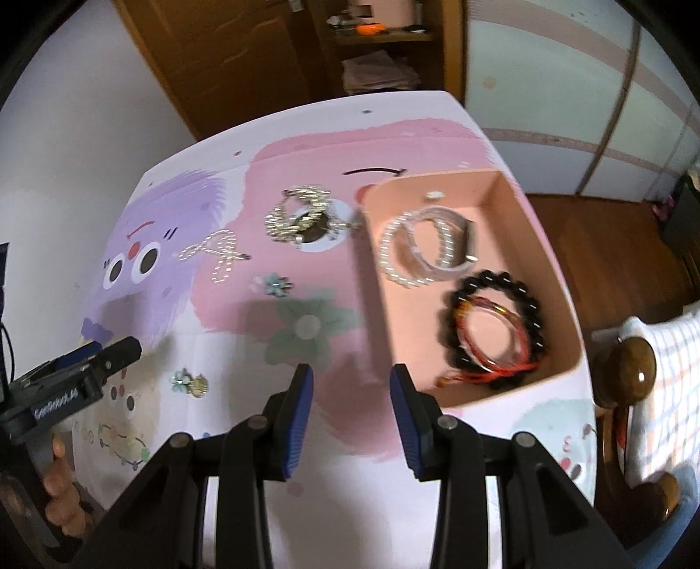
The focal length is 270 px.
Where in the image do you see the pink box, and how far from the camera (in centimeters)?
(551, 280), 15.4 centimeters

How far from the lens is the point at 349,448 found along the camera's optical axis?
171 mm

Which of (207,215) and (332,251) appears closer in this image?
(332,251)

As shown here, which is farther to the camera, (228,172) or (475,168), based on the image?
(228,172)

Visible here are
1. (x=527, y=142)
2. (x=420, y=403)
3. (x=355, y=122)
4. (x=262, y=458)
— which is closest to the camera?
(x=262, y=458)

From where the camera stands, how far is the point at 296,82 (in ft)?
3.351

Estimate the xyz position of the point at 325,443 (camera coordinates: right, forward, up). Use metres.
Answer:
(-0.019, 0.175, -0.103)

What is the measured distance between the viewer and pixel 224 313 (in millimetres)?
235

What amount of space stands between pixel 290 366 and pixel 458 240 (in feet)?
0.579

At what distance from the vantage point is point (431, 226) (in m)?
0.231

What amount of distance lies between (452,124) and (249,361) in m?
0.392

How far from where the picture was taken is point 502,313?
18.3 cm

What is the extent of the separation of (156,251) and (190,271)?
0.324 feet

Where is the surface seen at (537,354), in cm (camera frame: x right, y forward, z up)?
(13.6, 15.9, -3.9)

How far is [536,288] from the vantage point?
176 mm

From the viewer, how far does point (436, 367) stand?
183 mm

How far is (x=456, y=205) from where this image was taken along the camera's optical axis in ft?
0.765

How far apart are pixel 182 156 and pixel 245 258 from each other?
377 mm
